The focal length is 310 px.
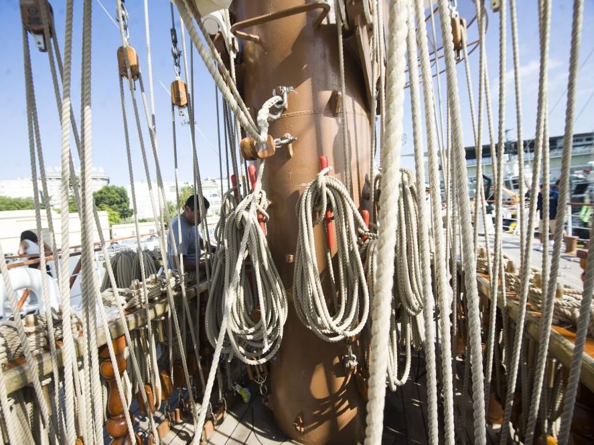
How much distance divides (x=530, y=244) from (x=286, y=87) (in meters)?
1.28

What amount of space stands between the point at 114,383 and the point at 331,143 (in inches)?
61.4

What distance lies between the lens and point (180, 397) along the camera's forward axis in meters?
1.92

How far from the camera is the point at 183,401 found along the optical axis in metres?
1.95

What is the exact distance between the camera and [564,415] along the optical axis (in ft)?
2.89

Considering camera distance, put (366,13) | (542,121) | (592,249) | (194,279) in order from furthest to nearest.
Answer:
(194,279) > (366,13) > (542,121) > (592,249)

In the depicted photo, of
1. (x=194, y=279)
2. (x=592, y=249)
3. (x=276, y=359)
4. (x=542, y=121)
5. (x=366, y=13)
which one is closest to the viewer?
(x=592, y=249)

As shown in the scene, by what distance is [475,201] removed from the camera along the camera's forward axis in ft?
5.68

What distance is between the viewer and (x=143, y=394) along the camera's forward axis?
1.48 m

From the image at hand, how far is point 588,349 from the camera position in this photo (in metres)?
1.07

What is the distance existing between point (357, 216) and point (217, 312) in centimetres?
95

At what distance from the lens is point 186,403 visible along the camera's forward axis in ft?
6.64

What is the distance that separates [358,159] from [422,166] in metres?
0.96

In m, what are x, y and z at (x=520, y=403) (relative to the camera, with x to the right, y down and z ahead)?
(0.99, 0.81, 1.43)

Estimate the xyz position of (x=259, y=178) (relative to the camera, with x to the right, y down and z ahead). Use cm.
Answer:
(-17, -20, 139)

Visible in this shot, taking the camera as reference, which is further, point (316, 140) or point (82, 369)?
point (316, 140)

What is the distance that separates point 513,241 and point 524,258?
267 inches

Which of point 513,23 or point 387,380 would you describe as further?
point 387,380

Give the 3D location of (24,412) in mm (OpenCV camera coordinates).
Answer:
(-967, 674, 1074)

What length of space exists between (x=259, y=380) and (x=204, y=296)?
646 mm

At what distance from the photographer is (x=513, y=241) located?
6.83 m

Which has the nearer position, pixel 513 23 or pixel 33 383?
pixel 33 383

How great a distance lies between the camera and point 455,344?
2058mm
